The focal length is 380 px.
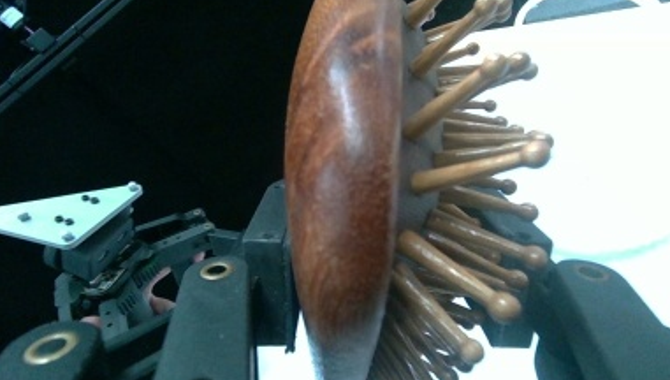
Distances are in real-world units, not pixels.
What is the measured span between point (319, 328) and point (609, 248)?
0.239m

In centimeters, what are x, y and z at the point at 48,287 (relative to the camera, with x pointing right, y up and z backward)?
(-78.1, -26.6, -105.0)

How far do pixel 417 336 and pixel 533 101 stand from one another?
37.0cm

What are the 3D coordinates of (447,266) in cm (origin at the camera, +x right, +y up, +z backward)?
(2.0, -1.3, -6.7)

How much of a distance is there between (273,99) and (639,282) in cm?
116.1

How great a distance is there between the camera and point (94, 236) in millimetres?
257

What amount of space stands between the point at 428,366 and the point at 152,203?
1.204 m

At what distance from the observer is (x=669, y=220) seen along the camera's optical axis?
0.722 ft

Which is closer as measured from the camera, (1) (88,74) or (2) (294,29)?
(1) (88,74)

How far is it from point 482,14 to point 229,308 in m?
0.069

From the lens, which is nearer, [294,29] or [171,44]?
[171,44]

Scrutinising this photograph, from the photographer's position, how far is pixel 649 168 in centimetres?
25.8

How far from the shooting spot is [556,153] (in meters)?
0.316

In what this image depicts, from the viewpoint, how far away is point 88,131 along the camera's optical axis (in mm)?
997

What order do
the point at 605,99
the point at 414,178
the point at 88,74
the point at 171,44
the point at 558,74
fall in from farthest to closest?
the point at 171,44 > the point at 88,74 > the point at 558,74 > the point at 605,99 > the point at 414,178

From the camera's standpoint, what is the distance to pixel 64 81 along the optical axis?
3.047 ft

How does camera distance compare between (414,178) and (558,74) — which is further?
(558,74)

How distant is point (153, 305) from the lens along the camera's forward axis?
0.278 m

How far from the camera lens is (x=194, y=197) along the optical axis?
47.49 inches

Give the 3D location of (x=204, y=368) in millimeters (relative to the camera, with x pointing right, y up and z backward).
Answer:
(-18, -25, -53)

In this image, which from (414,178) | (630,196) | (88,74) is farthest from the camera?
(88,74)

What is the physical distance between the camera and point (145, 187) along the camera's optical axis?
112.2cm

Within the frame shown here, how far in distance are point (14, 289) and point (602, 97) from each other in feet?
4.294
